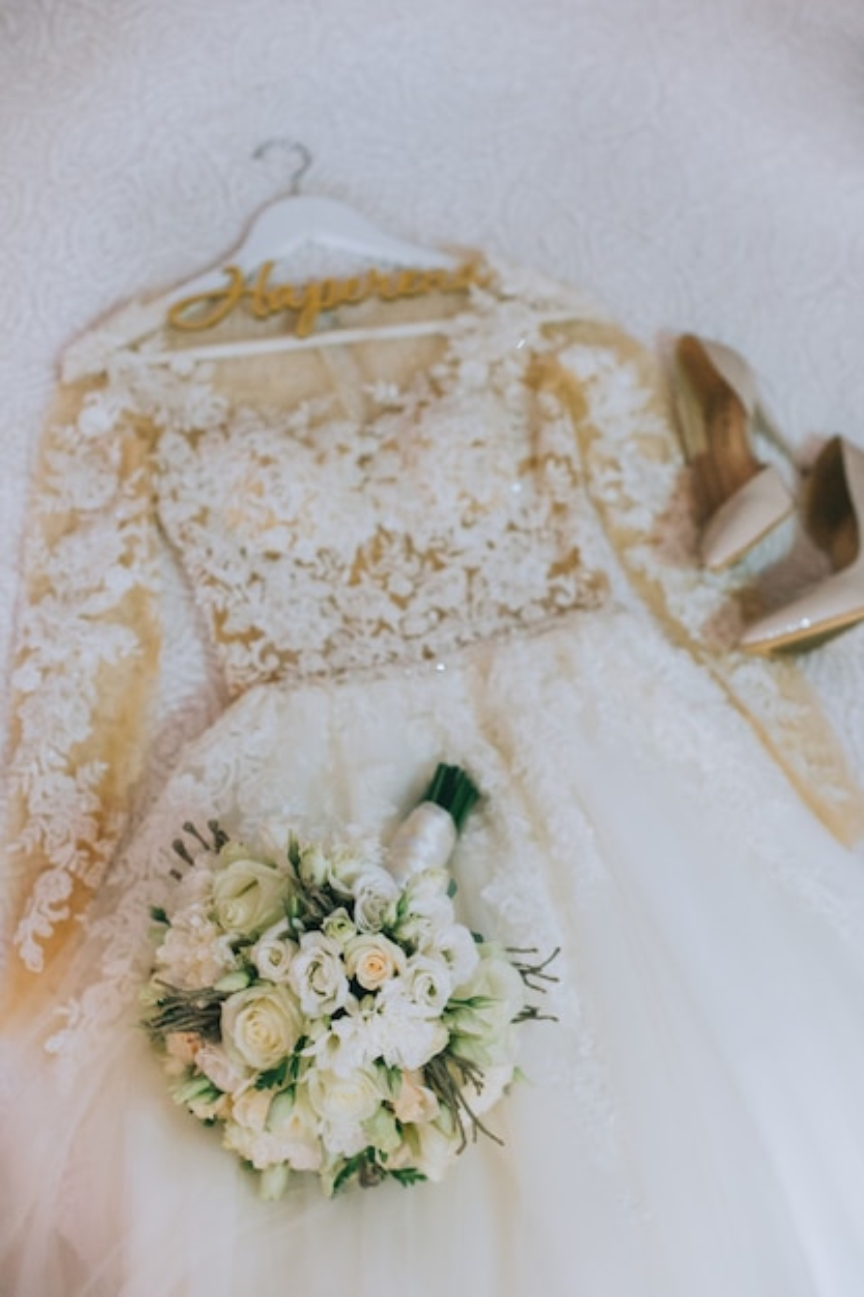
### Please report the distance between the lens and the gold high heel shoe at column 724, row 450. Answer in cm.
153.3 cm

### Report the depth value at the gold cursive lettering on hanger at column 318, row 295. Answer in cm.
154.8 cm

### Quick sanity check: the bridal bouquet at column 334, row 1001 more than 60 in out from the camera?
No

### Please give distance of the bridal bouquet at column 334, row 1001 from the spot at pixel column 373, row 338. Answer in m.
0.605 m

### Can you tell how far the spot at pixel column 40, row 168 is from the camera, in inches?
62.5 in

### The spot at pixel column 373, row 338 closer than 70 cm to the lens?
No

